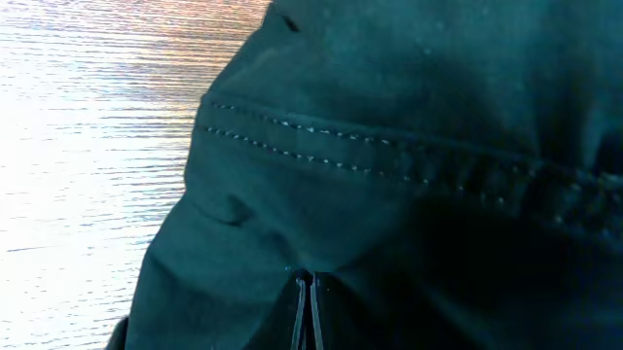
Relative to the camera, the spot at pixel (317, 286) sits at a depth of 83 mm.
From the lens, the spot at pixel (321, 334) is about 60 mm away.
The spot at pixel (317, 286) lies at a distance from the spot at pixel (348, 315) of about 16 mm.
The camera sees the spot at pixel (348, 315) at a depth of 67 mm.
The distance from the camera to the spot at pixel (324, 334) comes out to 60 mm.
